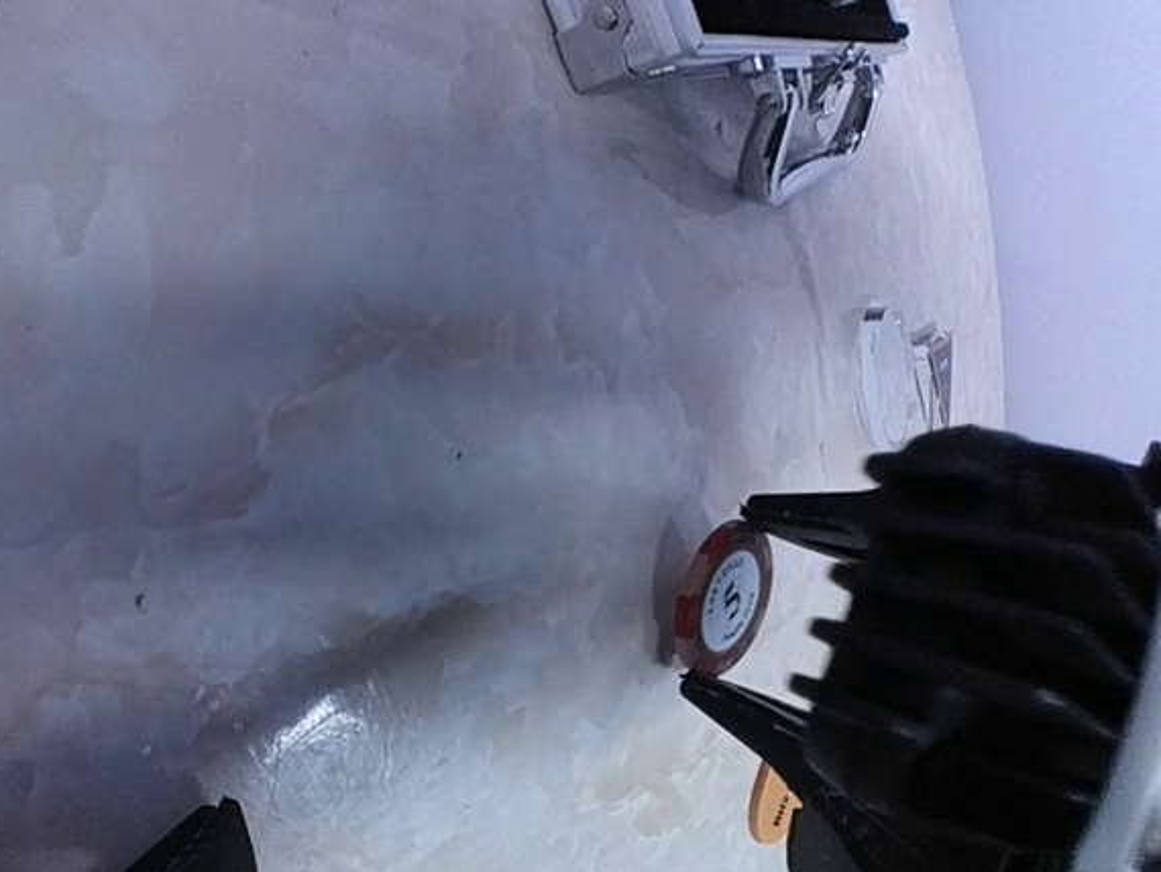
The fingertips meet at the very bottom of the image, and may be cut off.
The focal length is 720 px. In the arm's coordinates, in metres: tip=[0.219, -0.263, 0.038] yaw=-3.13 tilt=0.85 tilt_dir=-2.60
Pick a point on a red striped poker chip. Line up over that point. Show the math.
Red striped poker chip: pixel (724, 595)
Going straight down, the gripper lands at: (385, 773)
Gap right in the image ≈ 0.086 m
Gap up in the image ≈ 0.019 m
Image right, in the arm's axes = (cos(yaw), sin(yaw)) = (cos(-3.13), sin(-3.13)) = (-1.000, -0.012)
Image up, in the arm's axes = (-sin(yaw), cos(yaw)) = (0.012, -1.000)
Move = gap right × image right + gap up × image up = 0.086 × (-1.000, -0.012) + 0.019 × (0.012, -1.000) = (-0.086, -0.020) m
New position = tip + move = (0.219, -0.263) + (-0.086, -0.020) = (0.133, -0.283) m
Length of the move = √((-0.086)² + (-0.020)²) = 0.088 m
Lined up to begin with (within 0.02 m)? 0.088 ≥ 0.02, so no
